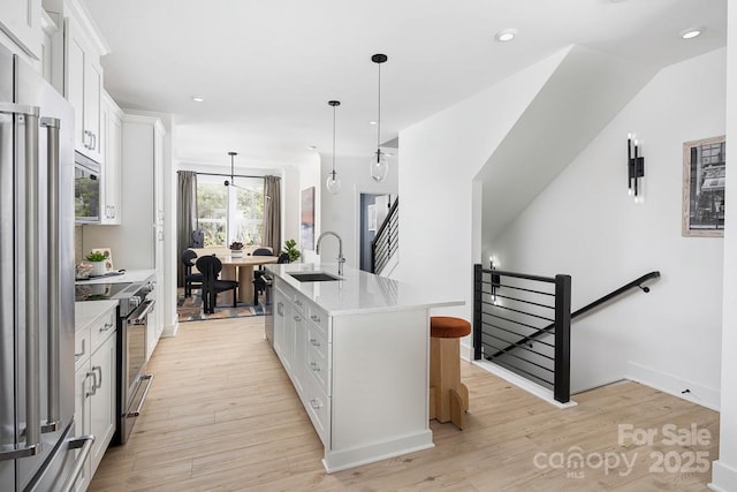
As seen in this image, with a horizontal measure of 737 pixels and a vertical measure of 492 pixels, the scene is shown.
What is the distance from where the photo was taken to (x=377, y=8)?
7.85 ft

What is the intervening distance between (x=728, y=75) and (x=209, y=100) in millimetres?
4173

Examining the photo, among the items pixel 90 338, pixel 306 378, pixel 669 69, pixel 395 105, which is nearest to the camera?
pixel 90 338

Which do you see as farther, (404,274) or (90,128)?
(404,274)

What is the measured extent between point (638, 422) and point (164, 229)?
15.9 feet

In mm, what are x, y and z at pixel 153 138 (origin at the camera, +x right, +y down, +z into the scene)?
(-2228, -1111, 4059)

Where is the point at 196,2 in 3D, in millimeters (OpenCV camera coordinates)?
(-1031, -1455, 2342)

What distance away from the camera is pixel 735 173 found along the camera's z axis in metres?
1.85

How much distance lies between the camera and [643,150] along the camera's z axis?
3.41 metres

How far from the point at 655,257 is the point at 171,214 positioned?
4.98 metres

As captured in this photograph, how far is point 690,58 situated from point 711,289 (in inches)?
70.5

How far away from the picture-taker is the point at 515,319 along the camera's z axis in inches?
193

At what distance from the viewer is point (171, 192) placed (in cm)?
462

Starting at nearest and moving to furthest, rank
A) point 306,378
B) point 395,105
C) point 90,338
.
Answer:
point 90,338
point 306,378
point 395,105

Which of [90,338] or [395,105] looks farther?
[395,105]

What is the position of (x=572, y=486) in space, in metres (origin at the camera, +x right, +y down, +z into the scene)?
(1.03, 1.21, 1.97)

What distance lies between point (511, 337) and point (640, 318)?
69.5 inches

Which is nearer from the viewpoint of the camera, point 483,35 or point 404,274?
point 483,35

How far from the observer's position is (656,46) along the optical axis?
9.36 feet

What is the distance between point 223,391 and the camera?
3.15m

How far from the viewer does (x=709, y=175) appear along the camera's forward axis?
9.65ft

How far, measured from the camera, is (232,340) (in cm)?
455

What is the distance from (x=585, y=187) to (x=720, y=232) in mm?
1214
